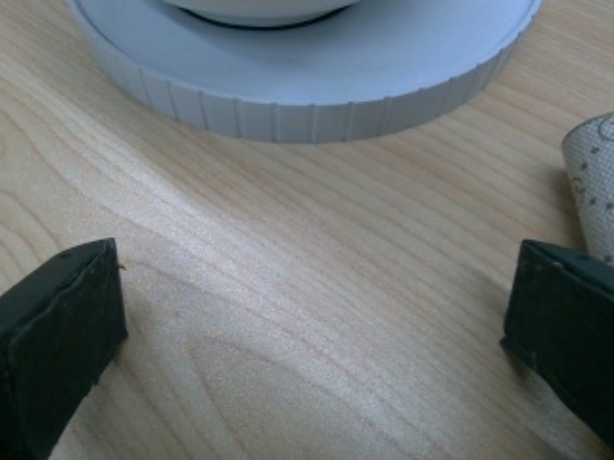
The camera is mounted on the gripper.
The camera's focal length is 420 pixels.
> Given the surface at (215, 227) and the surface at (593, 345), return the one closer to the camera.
surface at (593, 345)
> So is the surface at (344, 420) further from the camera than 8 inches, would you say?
Nope.
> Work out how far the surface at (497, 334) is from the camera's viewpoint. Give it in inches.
3.9
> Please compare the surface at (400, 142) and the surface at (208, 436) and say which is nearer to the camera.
surface at (208, 436)
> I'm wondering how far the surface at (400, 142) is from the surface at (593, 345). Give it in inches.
2.8
